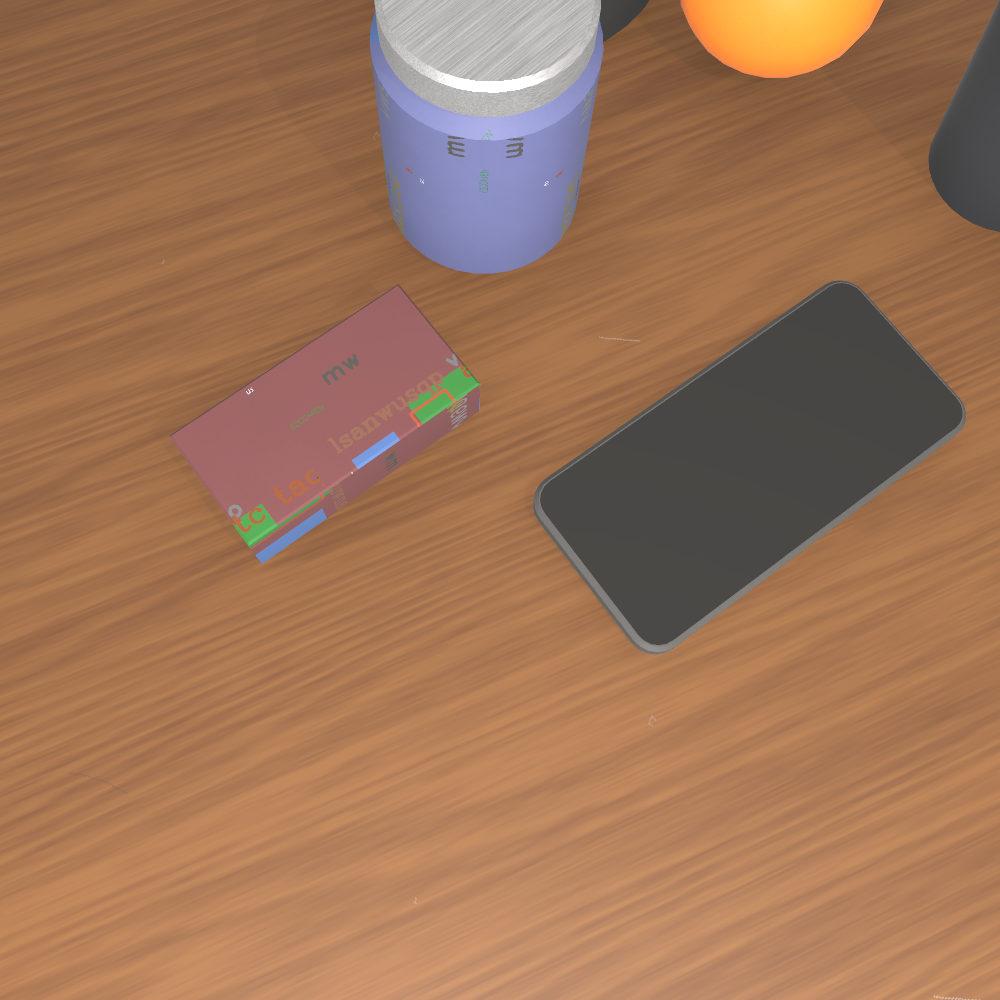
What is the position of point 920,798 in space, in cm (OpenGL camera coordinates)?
(13.6, -9.6, -35.3)

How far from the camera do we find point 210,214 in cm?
40.7

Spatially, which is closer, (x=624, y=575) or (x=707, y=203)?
(x=624, y=575)

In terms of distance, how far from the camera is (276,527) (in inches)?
13.70

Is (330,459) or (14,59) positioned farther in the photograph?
(14,59)

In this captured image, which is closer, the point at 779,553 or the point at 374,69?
the point at 374,69

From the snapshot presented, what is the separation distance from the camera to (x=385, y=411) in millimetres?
359

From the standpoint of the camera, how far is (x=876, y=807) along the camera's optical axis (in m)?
0.35

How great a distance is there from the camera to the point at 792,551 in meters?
0.37

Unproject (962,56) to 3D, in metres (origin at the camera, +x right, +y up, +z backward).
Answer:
(0.185, 0.178, -0.438)

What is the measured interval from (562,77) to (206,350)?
6.36 inches

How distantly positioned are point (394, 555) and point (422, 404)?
0.05 m

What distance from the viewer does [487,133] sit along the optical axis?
0.32 meters

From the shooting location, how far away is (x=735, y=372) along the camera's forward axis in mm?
386

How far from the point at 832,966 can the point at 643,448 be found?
175mm

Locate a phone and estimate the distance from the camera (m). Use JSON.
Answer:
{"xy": [746, 465], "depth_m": 0.376}

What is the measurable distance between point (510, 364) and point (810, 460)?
110mm

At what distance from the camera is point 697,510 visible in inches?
14.59
